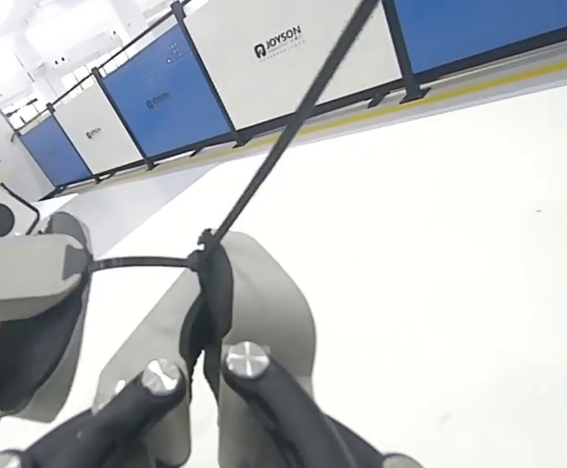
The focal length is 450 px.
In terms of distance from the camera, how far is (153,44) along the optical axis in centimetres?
328.3

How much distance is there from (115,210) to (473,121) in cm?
320.7

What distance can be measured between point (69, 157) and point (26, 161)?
2.668 ft

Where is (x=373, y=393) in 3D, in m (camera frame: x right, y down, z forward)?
(0.050, 0.091, 0.242)

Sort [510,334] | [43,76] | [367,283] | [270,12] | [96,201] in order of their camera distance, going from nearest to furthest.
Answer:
[510,334] → [367,283] → [270,12] → [96,201] → [43,76]

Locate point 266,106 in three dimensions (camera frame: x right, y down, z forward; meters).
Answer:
(-0.143, -0.932, 3.182)

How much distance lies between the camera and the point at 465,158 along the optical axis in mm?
437

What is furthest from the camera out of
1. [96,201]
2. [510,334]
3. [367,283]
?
[96,201]

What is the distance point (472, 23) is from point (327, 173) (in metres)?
2.20

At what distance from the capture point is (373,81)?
2.73m

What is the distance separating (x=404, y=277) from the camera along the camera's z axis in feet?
1.06

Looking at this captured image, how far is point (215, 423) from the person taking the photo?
0.27 metres

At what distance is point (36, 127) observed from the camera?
478.1 centimetres

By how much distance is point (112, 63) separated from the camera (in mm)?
3760

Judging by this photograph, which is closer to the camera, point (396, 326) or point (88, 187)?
point (396, 326)

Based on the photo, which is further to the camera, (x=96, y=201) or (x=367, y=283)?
(x=96, y=201)

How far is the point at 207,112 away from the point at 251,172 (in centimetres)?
296.5

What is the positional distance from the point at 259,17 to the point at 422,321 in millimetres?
2884

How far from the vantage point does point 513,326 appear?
25.0 cm

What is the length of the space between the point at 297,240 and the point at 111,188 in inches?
155.26

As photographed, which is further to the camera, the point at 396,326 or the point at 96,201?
the point at 96,201

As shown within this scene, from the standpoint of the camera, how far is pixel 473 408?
8.45 inches

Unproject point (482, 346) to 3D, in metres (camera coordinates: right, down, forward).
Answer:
(0.106, 0.062, 0.245)
